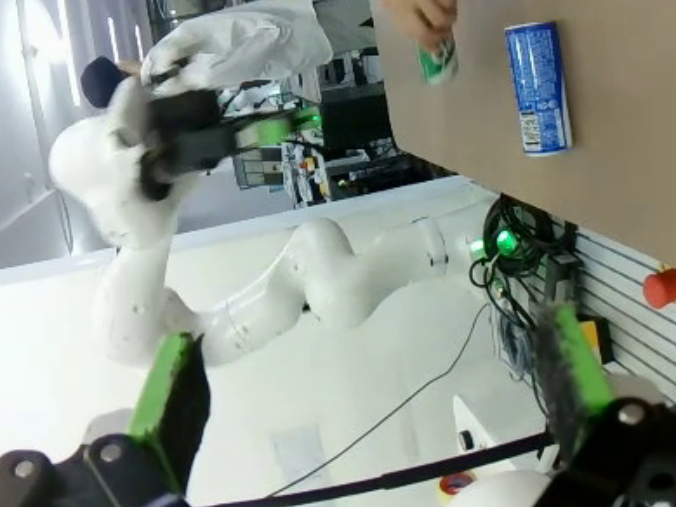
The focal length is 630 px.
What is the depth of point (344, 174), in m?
2.94
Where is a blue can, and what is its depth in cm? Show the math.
Pixel: (530, 42)
Edges: (530, 25), (550, 155)
Size in pixels = sqrt((550 - 530)^2 + (155 - 25)^2) = 132 px
Actual size: about 13.3 cm
Distance = focal length * actual size / size in pixels = 630 * 13.3 / 132 = 63.5 cm
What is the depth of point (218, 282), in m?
1.76
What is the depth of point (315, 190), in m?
2.84
